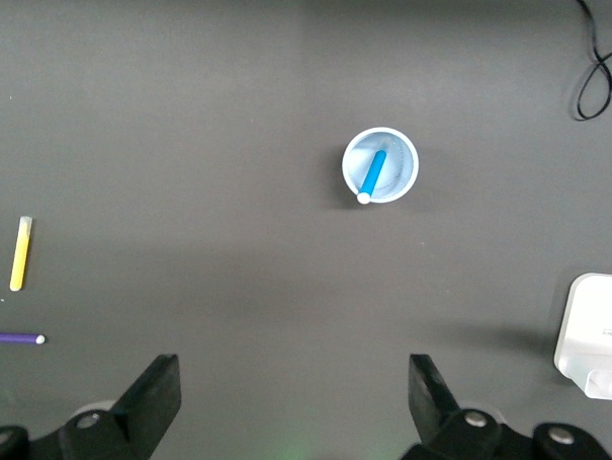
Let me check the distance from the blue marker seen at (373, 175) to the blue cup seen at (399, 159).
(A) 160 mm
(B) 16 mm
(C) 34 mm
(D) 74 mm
(D)

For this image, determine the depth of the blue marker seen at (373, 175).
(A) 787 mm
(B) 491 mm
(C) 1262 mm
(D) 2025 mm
(B)

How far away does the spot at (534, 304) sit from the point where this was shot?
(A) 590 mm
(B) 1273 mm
(A)

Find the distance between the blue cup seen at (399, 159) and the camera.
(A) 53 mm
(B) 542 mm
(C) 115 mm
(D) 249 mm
(B)

